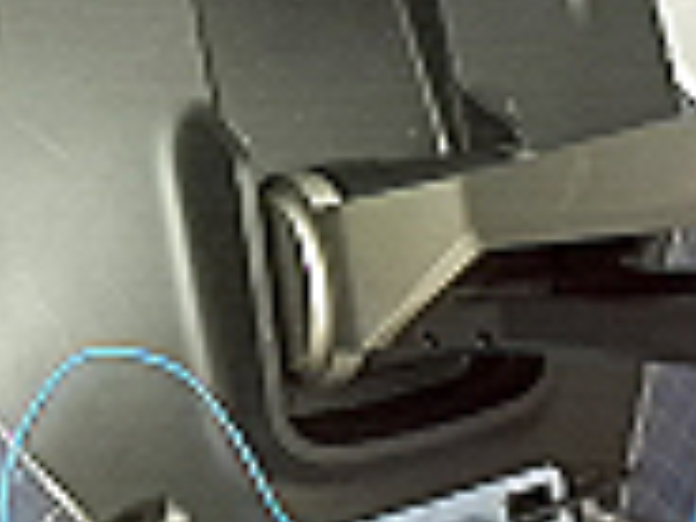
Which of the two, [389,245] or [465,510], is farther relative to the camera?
[465,510]

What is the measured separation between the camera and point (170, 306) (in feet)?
1.272

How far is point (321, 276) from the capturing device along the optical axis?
343 millimetres

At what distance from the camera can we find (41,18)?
1.254 ft

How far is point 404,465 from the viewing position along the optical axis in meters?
0.445

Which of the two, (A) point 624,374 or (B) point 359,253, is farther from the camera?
(A) point 624,374

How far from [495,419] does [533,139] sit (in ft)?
0.697

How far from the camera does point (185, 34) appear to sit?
42.0cm

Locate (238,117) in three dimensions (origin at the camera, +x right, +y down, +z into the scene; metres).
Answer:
(-0.076, -0.099, 0.461)

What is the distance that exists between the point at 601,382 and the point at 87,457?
0.365 m

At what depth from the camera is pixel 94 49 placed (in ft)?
1.291

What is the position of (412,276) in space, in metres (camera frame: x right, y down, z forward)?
(0.026, 0.006, 0.294)

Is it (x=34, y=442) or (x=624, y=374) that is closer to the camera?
(x=34, y=442)

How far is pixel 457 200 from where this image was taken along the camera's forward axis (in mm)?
273

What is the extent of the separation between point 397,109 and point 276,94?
95 mm

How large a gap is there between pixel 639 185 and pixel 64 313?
0.289 meters

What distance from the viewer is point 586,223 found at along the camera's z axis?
0.751ft
